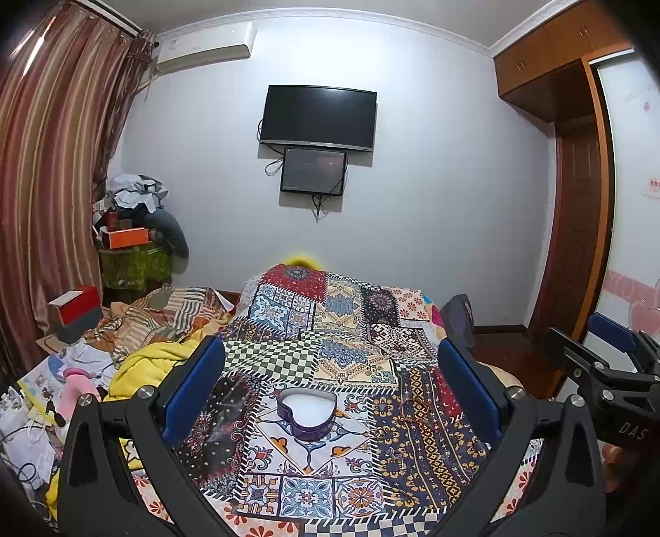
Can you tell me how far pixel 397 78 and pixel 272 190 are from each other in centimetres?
122.8

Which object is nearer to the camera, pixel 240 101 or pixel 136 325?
pixel 136 325

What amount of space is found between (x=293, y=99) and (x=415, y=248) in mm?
1327

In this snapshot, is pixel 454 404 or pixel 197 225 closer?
pixel 454 404

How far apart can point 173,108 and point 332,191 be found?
148.8 cm

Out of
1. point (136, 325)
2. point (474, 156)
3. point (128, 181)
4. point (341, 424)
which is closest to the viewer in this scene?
point (341, 424)

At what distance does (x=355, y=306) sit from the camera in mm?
932

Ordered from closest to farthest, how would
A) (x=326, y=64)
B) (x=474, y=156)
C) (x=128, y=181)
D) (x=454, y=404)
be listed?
(x=454, y=404) < (x=128, y=181) < (x=326, y=64) < (x=474, y=156)

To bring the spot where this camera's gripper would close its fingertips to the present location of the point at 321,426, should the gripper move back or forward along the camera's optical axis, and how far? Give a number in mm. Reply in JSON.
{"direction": "forward", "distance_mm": 197}

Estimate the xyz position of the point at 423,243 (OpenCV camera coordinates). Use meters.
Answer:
(0.657, -0.159, 1.714)

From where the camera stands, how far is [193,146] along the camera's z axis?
4.976 ft

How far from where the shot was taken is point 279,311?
2.692ft

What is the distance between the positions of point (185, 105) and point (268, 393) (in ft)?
6.778

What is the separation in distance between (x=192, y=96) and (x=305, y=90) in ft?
2.982

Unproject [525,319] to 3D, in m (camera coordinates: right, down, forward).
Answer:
(1.881, 0.519, 1.882)

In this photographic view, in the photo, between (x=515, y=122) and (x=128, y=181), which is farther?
(x=515, y=122)

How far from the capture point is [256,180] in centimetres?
159.8

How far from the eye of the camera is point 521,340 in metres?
1.752

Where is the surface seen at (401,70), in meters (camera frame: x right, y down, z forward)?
(0.517, -1.428, 1.396)

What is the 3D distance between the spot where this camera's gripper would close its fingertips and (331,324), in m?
0.722

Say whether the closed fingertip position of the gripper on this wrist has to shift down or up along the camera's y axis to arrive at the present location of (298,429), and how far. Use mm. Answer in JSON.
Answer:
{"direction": "down", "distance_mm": 210}

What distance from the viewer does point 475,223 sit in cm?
167.2

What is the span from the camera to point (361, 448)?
32.1cm

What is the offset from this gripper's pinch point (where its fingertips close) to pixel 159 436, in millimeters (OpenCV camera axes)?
(-48, 13, -84)

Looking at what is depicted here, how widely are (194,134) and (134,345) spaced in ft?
5.104

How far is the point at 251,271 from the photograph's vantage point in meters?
1.759

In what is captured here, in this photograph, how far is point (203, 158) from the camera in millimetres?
1543
